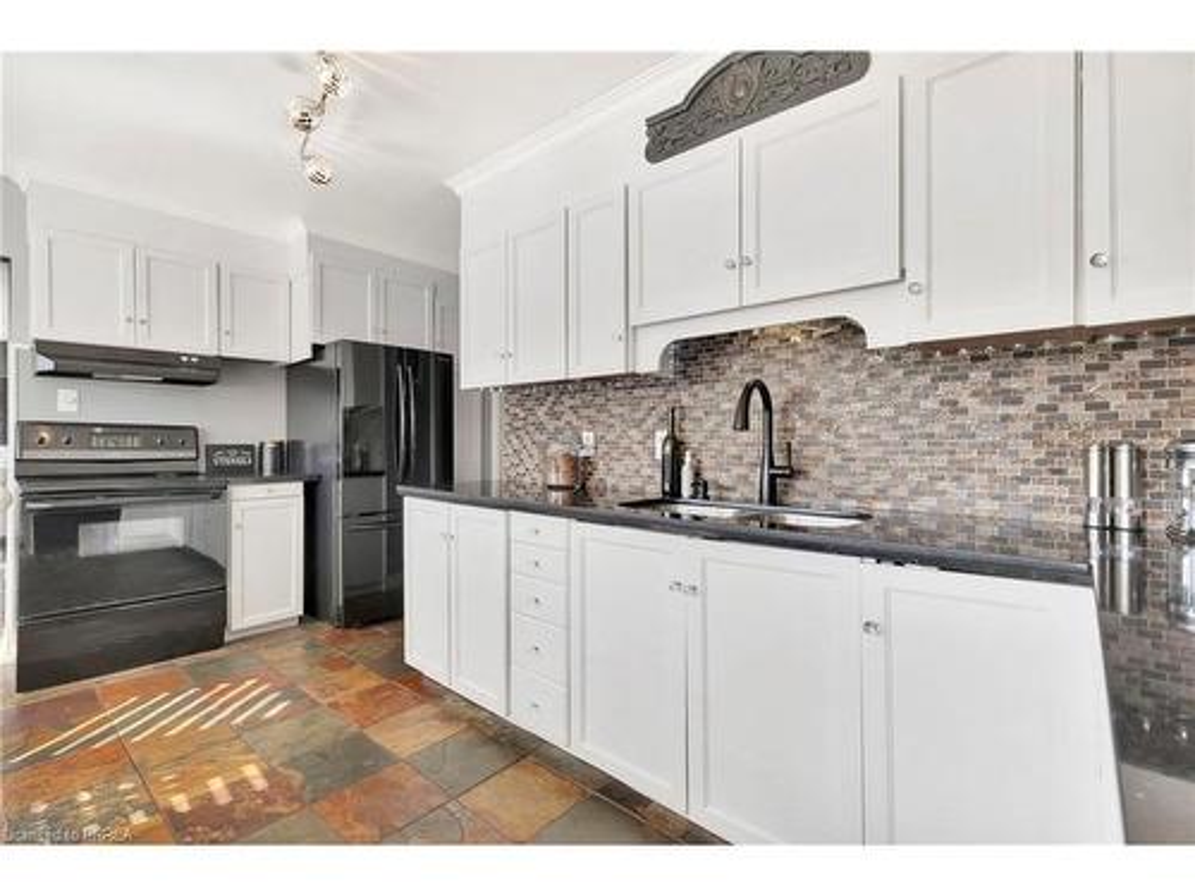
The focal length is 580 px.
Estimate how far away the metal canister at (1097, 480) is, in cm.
142.2
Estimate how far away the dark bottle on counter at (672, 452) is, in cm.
231.6
